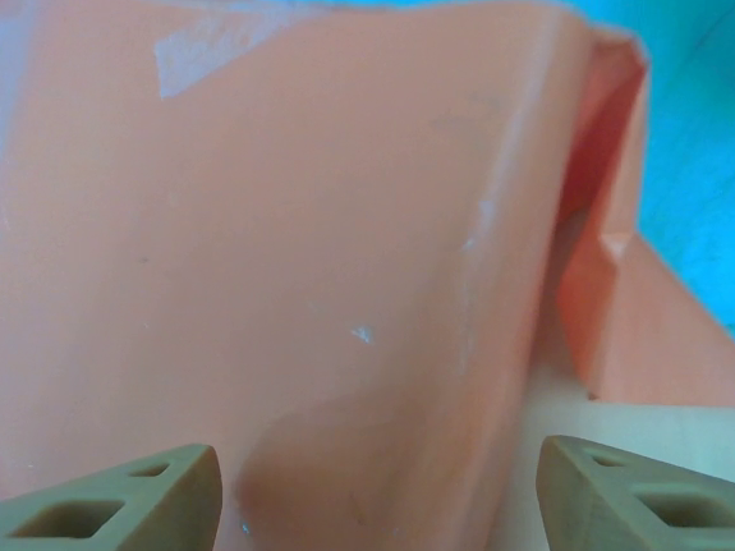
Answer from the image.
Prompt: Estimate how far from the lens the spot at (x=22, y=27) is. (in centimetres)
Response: About 15.5 centimetres.

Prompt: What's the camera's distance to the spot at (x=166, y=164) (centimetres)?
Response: About 12.1 centimetres.

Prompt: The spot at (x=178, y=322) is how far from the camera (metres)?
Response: About 0.112 metres.

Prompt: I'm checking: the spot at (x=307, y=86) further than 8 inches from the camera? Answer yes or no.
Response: No.

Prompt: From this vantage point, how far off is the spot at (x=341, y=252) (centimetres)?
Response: About 9.6 centimetres.

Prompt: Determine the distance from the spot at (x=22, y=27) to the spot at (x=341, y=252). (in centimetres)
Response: About 13.9 centimetres.

